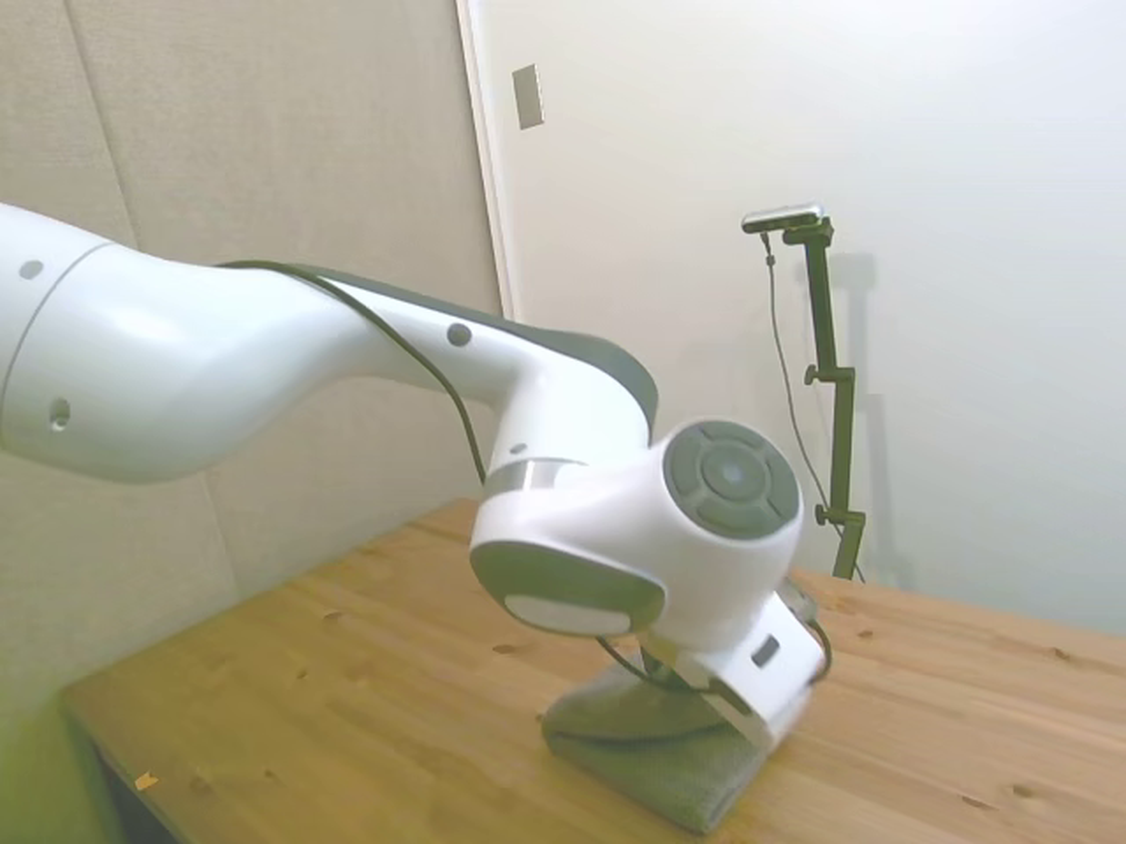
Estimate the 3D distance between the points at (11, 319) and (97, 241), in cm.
5.8
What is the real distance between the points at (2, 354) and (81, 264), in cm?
4.9
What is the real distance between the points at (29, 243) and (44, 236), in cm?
0.9
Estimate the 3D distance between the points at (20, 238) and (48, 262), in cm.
1.8
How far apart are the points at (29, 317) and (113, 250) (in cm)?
5.3
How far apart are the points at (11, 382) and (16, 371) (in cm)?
0.5
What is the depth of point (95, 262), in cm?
30.3
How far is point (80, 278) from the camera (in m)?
0.295
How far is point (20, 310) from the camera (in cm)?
28.1
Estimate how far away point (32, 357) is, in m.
0.281
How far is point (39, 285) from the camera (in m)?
0.286
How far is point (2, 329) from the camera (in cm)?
27.8
